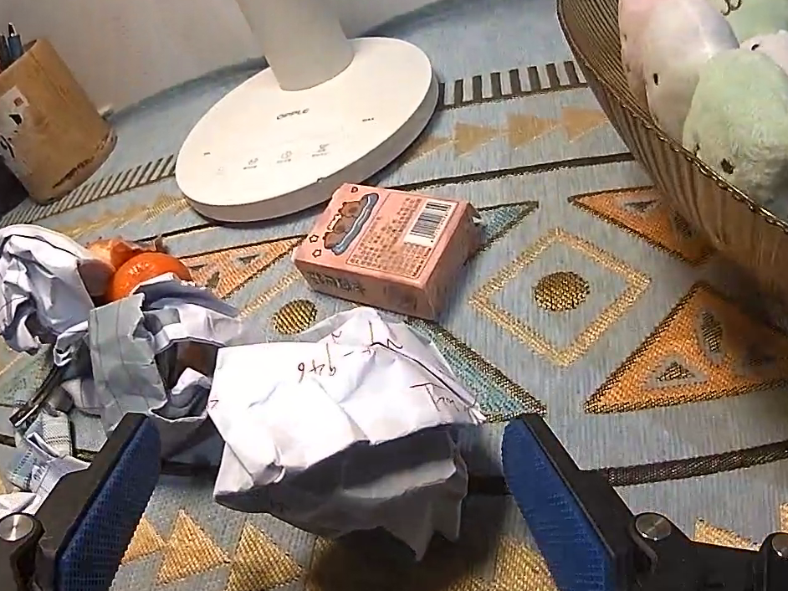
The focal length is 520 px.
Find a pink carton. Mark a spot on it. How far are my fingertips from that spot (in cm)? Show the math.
Where the fingertips would meet: pixel (329, 425), depth ≈ 12.9 cm
Pink carton: pixel (383, 246), depth ≈ 17.7 cm
Ahead = object depth - fingertip depth = 17.7 - 12.9 = 4.8 cm
Right of the fingertips ≈ 1.9 cm
Down from the fingertips ≈ -4.9 cm
Straight-line distance = sqrt(ahead^2 + right^2 + down^2) = sqrt(4.8^2 + 1.9^2 + (-4.9)^2) = 7.1 cm
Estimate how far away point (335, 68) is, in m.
0.283
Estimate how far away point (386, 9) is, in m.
0.316
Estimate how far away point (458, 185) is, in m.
0.212
